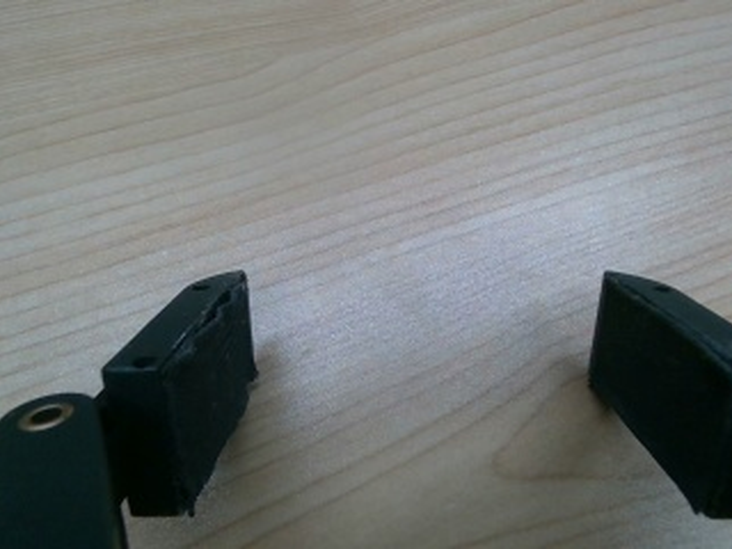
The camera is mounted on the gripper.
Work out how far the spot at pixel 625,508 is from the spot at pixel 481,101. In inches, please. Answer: 4
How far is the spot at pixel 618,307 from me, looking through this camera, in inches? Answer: 3
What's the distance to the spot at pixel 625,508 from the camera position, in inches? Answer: 4
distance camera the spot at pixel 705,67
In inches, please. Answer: 6
